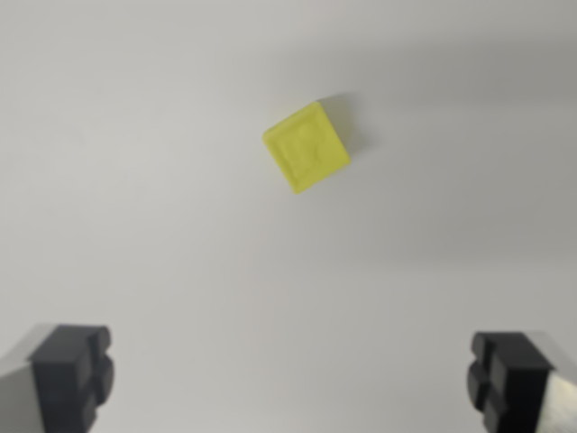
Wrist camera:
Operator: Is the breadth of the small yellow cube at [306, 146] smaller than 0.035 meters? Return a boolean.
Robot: False
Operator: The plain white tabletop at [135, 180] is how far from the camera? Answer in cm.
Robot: 42.5 centimeters from the camera.
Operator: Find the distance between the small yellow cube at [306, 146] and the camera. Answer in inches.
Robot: 14.3 inches from the camera.
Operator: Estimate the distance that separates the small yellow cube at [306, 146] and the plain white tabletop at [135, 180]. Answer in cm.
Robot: Somewhere around 17.0 centimeters.
